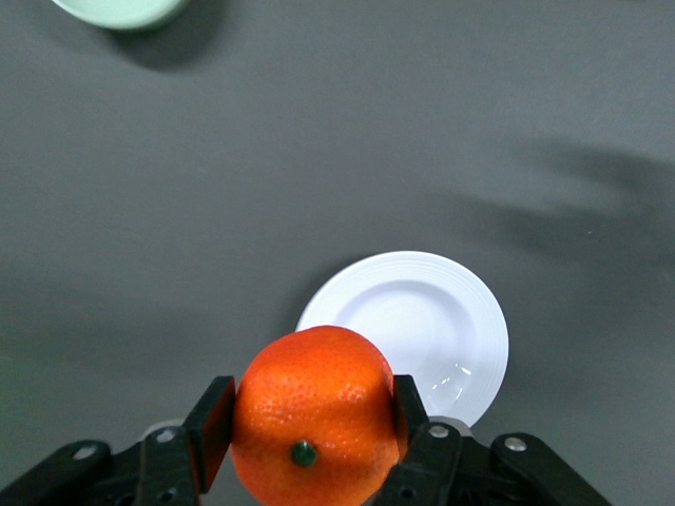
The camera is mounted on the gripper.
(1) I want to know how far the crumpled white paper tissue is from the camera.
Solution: I don't see any crumpled white paper tissue in this image.
(2) Does this frame include the pale plate? Write 1 for yes and 0 for no.
Solution: 1
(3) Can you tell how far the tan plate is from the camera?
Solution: This photo doesn't show any tan plate.
